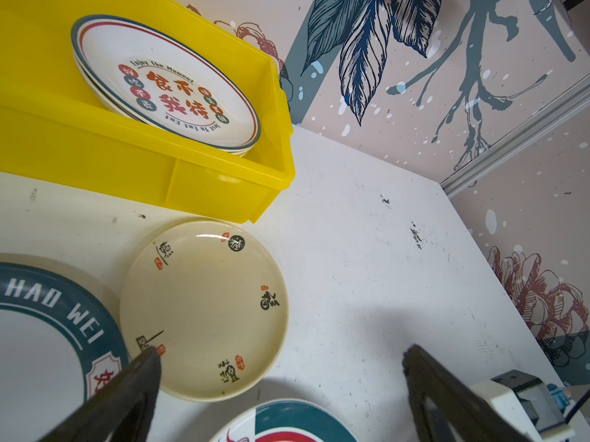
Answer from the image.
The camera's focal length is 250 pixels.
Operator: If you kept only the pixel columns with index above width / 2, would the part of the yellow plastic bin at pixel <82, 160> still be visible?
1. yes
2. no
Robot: 2
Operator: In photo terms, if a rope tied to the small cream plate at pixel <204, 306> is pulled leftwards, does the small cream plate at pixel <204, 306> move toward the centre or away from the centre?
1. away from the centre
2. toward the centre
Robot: 1
